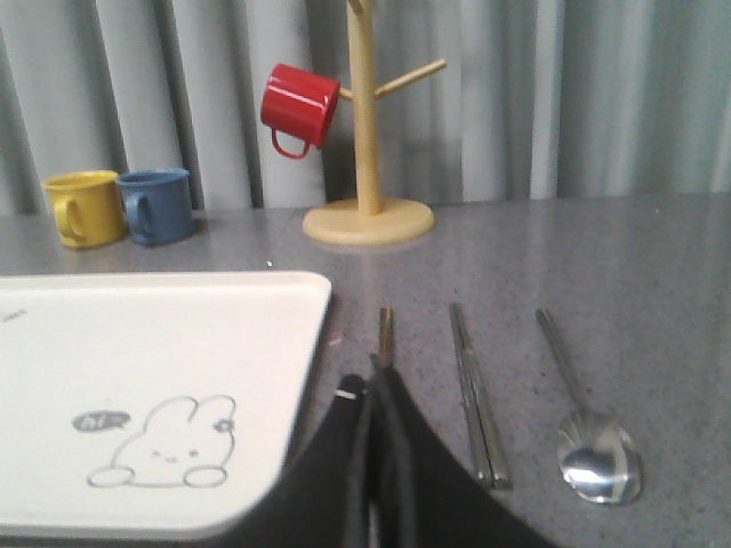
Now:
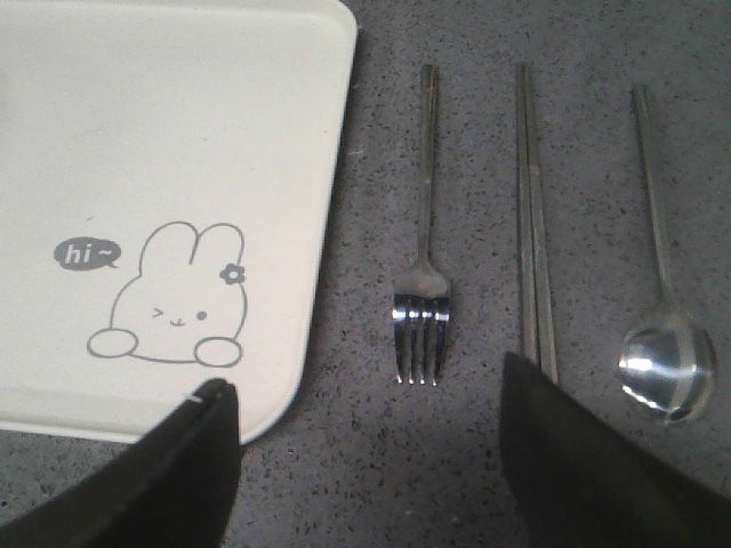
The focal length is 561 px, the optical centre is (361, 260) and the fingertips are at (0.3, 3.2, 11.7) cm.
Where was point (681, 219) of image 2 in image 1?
[590, 377]
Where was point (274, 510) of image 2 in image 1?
out of view
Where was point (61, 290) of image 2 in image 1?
[72, 445]
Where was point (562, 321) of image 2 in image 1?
[506, 441]
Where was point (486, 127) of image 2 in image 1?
[430, 335]
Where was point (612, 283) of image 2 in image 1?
[544, 416]
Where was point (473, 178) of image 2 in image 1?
[423, 362]
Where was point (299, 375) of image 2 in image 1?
[273, 487]
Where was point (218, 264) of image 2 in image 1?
[212, 420]
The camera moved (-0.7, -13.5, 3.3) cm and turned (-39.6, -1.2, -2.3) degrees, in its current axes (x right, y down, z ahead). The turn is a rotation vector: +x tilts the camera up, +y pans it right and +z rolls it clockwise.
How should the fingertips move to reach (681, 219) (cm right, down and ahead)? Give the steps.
Match in image 1: (590, 377)
Lens distortion: small
Without the rotation = (590, 377) rotated by (39.6, 1.2, 2.3) degrees = (631, -25)
Shift in y = -25 - 219 = -244 px
Pixels from centre = -25 - 260 = -285 px
Depth = (focal length · move down - pixels from centre · move ahead) / shift = (561 · (-13.5) - (-285) · 3.3) / (-244) = (-7573.5 - (-940.5)) / (-244) = -6633 / (-244) = 27.2 cm
Right of the camera ≈ 15.3 cm
Down from the camera ≈ -2.0 cm
Offset = (right, down, depth) - fingertips = (15.3, -2.0, 27.2) - (0.3, 3.2, 11.7) = (15.0, -5.2, 15.5) cm
Between the fingers? no
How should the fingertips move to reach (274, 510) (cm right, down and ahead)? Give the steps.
Match in image 1: out of view, so can't triangulate
Depth ≈ 21.2 cm
Right of the camera = (x - centre x) · depth / focal length = (274 - 361) · 21.2 / 561 = -3.3 cm
Down from the camera = (y - centre y) · depth / focal length = (510 - 260) · 21.2 / 561 = 9.4 cm
Offset = (right, down, depth) - fingertips = (-3.3, 9.4, 21.2) - (0.3, 3.2, 11.7) = (-3.6, 6.2, 9.5) cm
Between the fingers? no
